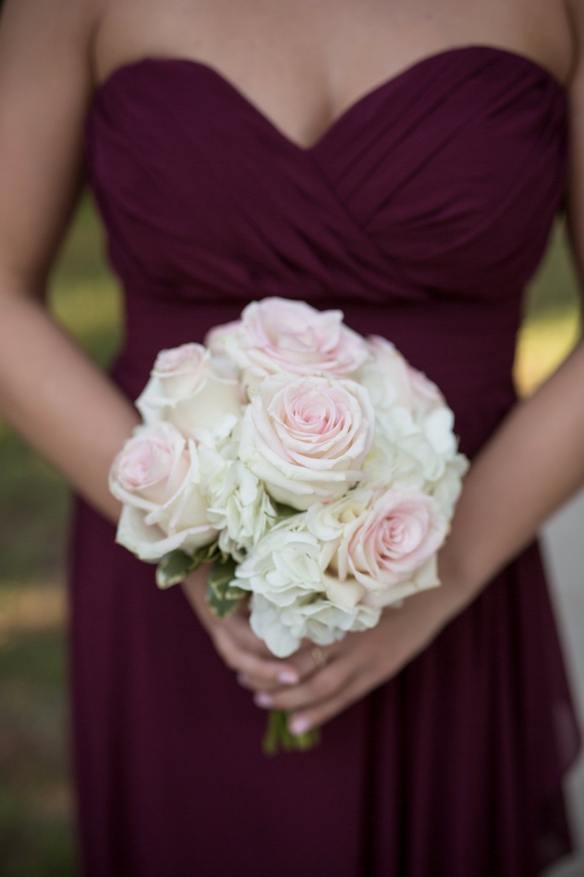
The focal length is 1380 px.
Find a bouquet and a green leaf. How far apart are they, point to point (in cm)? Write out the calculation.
Bouquet: pixel (292, 476), depth: about 75.8 cm
Green leaf: pixel (183, 564), depth: about 84.0 cm
Difference in the image plane: about 8.7 cm
Depth difference = 84.0 - 75.8 = 8.2 cm
Total distance = sqrt(difference in the image plane^2 + depth difference^2) = sqrt(8.7^2 + 8.2^2) = 12.0 cm
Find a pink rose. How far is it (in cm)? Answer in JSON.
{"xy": [291, 340], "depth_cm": 82.5}
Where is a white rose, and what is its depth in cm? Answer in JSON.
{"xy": [159, 493], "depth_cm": 81.5}
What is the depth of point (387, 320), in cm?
100.7
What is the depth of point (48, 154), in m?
0.984
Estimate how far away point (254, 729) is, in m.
1.044
